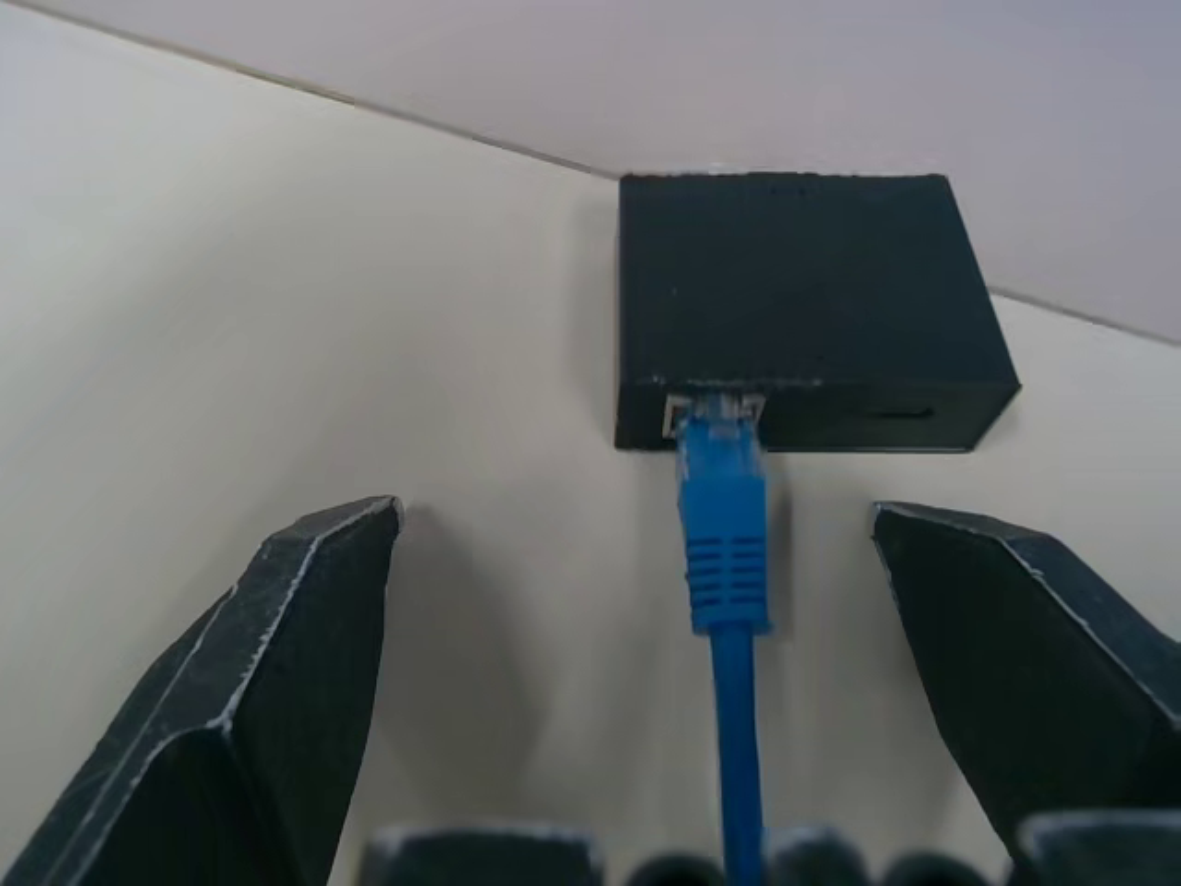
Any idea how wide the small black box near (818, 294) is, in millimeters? approx. 52mm
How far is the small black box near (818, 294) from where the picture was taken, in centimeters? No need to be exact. approx. 10cm
